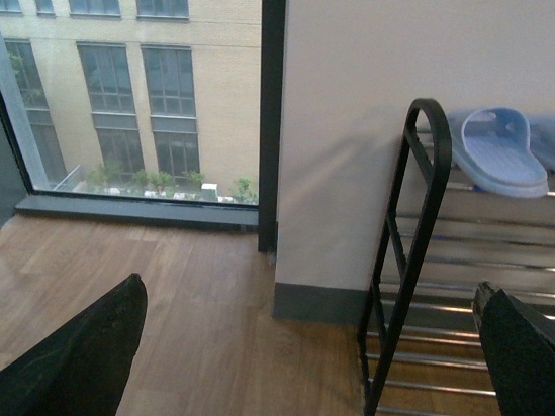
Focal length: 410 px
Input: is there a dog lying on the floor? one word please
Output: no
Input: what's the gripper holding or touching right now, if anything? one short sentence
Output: the gripper isn't holding or touching anything.
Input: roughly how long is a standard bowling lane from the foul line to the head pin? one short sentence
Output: it's 60 feet, or about 18.3 metres.
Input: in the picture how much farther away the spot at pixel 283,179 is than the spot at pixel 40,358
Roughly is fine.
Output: 61 centimeters.
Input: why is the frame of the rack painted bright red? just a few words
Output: it's not red, it's black
